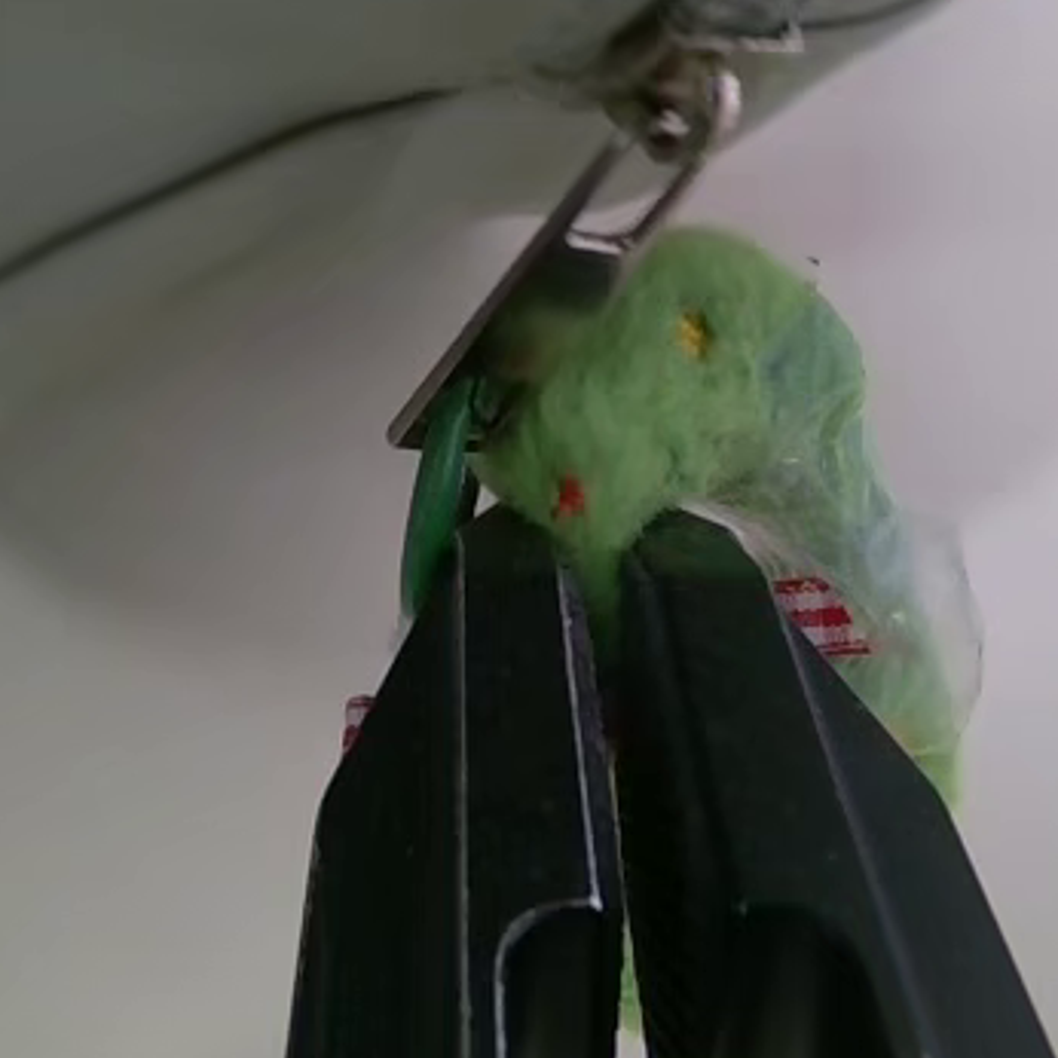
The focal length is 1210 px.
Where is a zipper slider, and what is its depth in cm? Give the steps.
Pixel: (683, 108)
Endpoints: (472, 386), (715, 53)
Span in pixels = sqrt((715 - 472)**2 + (386 - 53)**2) = 412 px
Real span ~ 3.0 cm
Depth = focal length * real span / span in pixels = 1210 * 3.0 / 412 = 8.8 cm
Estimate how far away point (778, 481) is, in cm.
9.7
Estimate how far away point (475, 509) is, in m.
0.090
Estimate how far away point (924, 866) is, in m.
0.061
